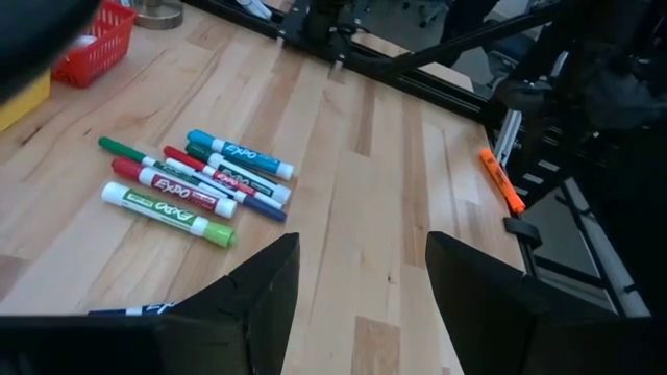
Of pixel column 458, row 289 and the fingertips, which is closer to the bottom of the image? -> pixel column 458, row 289
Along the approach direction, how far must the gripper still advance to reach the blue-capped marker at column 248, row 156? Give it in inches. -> 10.6 inches
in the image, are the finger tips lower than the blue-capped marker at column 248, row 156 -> yes
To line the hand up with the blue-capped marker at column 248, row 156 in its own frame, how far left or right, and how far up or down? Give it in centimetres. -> left 10.8 centimetres and down 3.7 centimetres
